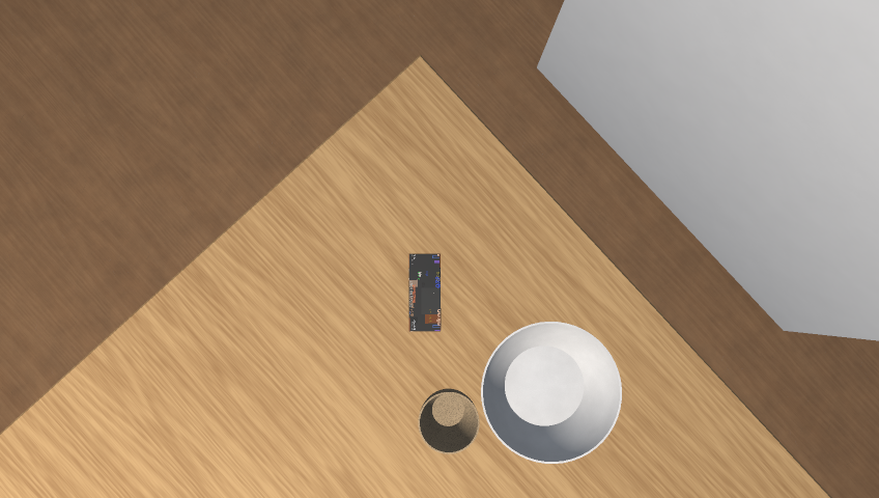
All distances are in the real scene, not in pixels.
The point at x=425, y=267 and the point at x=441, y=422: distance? around 0.182 meters
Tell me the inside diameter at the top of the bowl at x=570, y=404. around 0.144 meters
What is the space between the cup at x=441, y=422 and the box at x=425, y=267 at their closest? around 0.061 meters
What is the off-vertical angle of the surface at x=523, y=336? around 25 degrees
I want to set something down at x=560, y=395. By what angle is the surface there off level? around 0 degrees
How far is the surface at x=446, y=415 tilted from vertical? around 90 degrees
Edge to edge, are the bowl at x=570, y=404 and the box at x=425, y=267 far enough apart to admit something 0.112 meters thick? no
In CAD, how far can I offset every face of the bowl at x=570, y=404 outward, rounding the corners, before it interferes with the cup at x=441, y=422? around 0.007 meters
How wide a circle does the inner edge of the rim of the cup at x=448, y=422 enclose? around 0.059 meters
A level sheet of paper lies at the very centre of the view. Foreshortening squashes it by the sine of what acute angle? around 87 degrees
